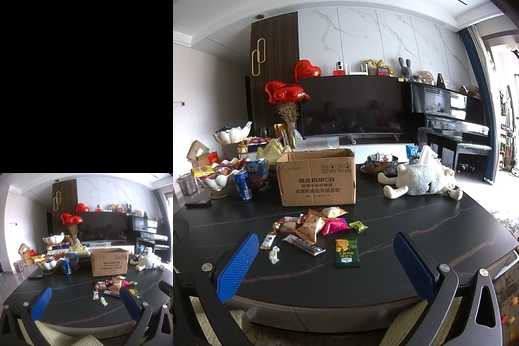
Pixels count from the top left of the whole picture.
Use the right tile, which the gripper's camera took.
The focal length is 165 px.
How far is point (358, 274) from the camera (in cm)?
27.6
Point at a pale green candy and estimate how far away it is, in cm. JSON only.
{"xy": [274, 254], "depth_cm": 32.7}
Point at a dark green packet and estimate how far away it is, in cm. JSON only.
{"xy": [347, 252], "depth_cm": 31.9}
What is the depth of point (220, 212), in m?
0.514
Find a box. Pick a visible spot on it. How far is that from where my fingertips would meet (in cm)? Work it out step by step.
Where the fingertips would meet: at (327, 228), depth ≈ 12.9 cm
Box: at (317, 178), depth ≈ 47.5 cm
Ahead = object depth − fingertip depth = 47.5 − 12.9 = 34.6 cm
Right of the fingertips ≈ -2.6 cm
Down from the fingertips ≈ -5.0 cm
Distance = √(ahead² + right² + down²) = √(34.6² + (-2.6)² + (-5.0)²) = 35.1 cm
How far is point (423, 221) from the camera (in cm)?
39.6
